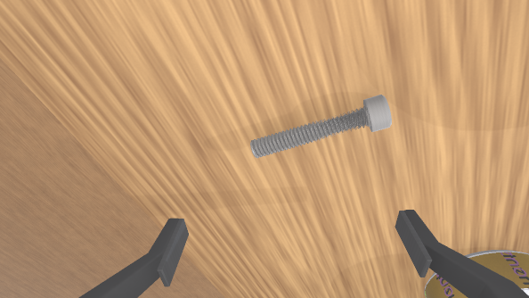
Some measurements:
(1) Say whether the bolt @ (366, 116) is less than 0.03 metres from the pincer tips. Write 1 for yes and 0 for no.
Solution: 0
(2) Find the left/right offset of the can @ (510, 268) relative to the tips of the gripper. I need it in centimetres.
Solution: right by 14.1 centimetres
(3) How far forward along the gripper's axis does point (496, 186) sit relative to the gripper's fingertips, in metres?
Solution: 0.020 metres
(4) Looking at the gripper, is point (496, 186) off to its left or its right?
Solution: right
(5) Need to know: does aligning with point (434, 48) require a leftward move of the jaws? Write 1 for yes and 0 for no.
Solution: 0
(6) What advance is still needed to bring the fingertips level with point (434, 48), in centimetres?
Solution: 2.0 centimetres
